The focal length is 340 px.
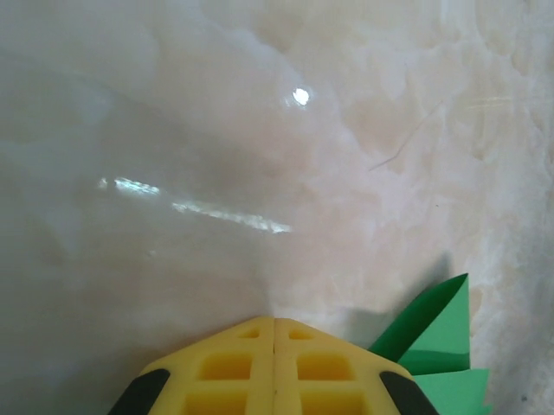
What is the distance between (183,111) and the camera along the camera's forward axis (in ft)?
0.229

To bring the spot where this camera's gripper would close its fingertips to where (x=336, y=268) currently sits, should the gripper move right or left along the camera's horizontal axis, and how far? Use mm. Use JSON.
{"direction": "right", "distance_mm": 19}

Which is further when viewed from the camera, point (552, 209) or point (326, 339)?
point (552, 209)

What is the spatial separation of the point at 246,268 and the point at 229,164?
1.05 inches

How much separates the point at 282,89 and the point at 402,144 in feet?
0.169

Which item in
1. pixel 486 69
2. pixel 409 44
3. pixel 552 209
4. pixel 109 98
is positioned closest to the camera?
pixel 109 98

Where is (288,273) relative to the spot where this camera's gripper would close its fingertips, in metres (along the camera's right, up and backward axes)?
(0.004, 0.017, -0.001)

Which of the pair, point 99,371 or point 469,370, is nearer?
point 99,371

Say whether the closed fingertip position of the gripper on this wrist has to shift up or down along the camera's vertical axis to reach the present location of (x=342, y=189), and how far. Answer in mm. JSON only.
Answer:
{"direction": "up", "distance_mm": 40}

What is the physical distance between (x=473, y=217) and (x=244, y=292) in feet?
0.384

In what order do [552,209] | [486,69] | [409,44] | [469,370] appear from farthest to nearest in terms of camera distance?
[552,209]
[469,370]
[486,69]
[409,44]

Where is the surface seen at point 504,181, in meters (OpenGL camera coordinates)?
(0.112, 0.014, -0.162)

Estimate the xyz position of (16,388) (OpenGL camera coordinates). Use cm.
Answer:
(-4.7, -3.3, -6.2)

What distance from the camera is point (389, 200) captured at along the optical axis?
0.373ft

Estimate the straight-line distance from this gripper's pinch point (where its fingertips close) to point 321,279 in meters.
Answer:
0.021

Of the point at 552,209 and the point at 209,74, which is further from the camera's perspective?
the point at 552,209

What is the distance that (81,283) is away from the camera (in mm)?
65

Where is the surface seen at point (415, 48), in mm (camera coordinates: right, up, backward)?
(46, 51, -107)

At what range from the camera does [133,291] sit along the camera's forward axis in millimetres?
71

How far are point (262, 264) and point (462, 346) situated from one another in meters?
0.111

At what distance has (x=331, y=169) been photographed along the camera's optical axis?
0.316 feet

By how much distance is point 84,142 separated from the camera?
0.061 metres

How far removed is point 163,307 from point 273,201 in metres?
0.036

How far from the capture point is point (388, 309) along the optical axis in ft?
0.413

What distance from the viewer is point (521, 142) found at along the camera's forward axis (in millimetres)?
164

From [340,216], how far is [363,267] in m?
0.022

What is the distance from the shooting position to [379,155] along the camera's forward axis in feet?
0.350
